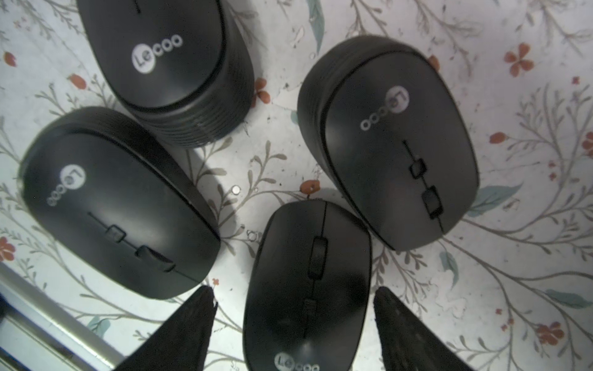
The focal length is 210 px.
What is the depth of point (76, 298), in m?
0.126
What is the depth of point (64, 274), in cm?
12.4
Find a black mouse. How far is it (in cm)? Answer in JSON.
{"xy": [309, 283], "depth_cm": 9.2}
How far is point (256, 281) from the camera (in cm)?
9.7
